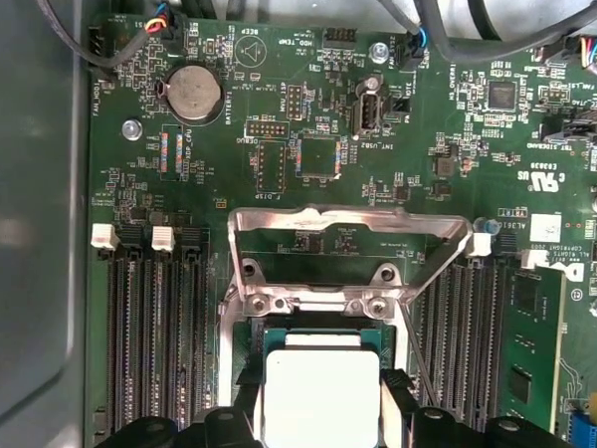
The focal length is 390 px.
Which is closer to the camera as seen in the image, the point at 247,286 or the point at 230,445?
the point at 230,445

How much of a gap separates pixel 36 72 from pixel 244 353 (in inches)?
4.82

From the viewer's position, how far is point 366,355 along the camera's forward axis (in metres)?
0.144

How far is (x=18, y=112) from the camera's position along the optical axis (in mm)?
116

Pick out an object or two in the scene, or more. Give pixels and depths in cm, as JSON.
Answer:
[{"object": "metal load plate", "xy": [347, 223], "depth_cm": 16.5}, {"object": "motherboard", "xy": [427, 127], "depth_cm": 16.2}, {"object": "open socket", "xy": [258, 337], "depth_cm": 15.5}]

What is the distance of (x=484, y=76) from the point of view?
16.3 centimetres

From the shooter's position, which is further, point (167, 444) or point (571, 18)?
point (571, 18)

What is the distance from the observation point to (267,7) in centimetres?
17.1

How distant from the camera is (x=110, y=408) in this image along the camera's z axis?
15.5 centimetres

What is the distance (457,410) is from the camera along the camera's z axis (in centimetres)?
16.2

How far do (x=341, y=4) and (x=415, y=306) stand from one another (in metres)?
0.133

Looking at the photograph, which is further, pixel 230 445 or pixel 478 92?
pixel 478 92

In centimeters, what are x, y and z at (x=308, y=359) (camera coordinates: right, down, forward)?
(0.4, 5.0, 14.3)

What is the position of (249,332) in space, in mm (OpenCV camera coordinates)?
(-20, 43, 157)

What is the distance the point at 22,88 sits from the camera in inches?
4.60

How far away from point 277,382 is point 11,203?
0.340 feet

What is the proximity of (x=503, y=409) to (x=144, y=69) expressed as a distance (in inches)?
7.81

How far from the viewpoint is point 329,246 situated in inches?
6.32
